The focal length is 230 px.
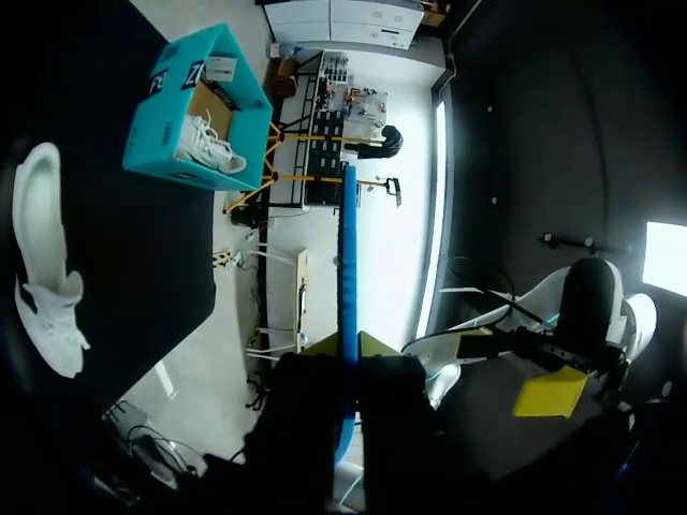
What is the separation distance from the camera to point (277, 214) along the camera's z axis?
10.014 feet

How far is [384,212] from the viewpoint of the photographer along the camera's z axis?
3.141 metres

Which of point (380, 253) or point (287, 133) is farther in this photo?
point (380, 253)

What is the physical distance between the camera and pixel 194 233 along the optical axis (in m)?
0.512

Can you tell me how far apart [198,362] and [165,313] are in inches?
64.38

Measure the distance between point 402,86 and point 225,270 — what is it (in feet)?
12.223

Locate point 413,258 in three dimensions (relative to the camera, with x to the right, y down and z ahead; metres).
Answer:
(0.922, 0.123, 3.266)

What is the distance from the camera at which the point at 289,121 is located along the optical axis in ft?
9.449

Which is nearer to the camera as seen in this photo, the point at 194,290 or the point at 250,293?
the point at 194,290

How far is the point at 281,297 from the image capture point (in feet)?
10.824

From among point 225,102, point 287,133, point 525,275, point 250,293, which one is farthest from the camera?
point 250,293

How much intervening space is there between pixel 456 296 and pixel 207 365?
10.941 ft

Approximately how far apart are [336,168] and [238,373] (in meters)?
2.876

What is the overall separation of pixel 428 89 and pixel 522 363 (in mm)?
4146

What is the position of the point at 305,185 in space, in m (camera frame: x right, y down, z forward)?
(-0.539, -0.758, 2.534)

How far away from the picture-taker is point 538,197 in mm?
1886

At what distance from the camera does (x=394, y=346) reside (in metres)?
3.441

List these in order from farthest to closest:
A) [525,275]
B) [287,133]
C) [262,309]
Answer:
1. [262,309]
2. [287,133]
3. [525,275]

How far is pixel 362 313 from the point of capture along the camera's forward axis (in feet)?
10.907

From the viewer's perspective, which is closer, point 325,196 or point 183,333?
point 183,333

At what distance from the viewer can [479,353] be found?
15.8 cm

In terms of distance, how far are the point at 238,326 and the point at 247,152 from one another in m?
2.485

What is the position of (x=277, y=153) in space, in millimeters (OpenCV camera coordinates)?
(-1045, -1355, 2872)
